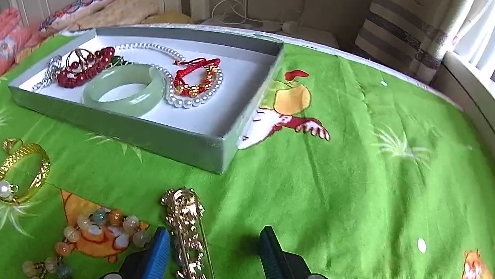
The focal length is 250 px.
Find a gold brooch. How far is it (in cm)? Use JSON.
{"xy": [191, 241], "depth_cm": 12.6}
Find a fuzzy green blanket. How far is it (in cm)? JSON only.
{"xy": [352, 198], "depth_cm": 14.3}
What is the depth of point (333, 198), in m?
0.14
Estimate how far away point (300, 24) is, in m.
0.81
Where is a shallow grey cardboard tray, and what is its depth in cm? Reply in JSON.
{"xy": [133, 130], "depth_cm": 15.8}
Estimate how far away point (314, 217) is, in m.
0.14
